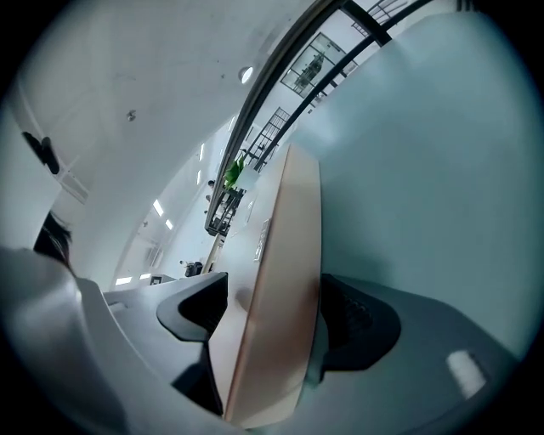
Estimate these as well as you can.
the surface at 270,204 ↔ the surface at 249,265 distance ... 6.0cm.
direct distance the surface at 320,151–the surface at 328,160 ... 4.6cm.
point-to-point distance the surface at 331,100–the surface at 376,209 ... 38.1cm.
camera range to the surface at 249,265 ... 10.7cm.
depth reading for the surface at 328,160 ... 17.1cm.
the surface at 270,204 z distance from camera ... 12.3cm.
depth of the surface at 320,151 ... 20.6cm.
